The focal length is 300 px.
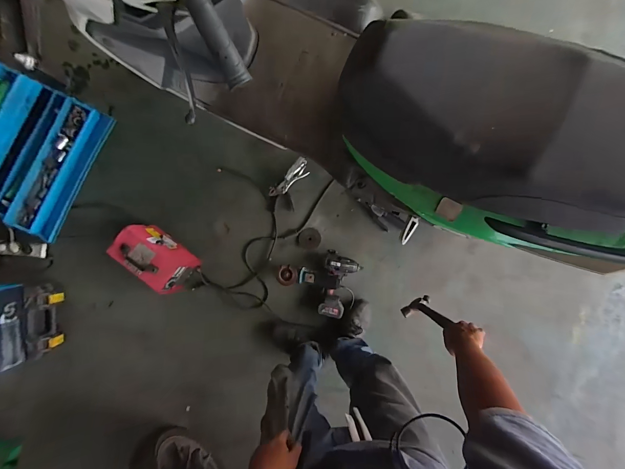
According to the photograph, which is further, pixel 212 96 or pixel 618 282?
pixel 618 282

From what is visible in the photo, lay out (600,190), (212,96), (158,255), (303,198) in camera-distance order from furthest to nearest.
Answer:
(303,198), (158,255), (212,96), (600,190)

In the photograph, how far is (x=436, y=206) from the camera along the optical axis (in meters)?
0.682

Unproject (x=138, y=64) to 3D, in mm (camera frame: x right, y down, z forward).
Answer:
(-474, -465, 839)

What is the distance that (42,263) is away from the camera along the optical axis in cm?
127.3

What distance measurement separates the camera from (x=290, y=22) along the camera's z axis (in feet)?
3.119

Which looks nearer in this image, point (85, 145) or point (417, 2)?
point (85, 145)

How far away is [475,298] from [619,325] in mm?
644

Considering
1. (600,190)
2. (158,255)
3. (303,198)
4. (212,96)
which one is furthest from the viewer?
(303,198)

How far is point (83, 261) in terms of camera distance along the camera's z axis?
127.4 centimetres

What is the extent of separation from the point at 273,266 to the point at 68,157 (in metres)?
0.873

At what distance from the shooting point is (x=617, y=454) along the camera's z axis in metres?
1.278

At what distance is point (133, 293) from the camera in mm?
1324

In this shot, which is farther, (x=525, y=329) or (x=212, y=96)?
(x=525, y=329)

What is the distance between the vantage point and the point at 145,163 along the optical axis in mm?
1294

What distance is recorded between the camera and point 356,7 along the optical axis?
44.90 inches

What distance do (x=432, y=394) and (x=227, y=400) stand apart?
2.881 feet

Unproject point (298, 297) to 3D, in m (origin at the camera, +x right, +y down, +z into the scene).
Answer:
(-0.058, 0.276, 1.295)

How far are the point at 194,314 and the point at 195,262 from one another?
0.802 ft

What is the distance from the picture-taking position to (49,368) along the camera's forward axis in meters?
1.332

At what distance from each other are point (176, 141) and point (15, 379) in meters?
1.293

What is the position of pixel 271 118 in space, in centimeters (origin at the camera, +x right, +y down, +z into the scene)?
(-13.5, -38.5, 99.0)

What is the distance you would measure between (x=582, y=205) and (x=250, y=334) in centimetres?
122.5
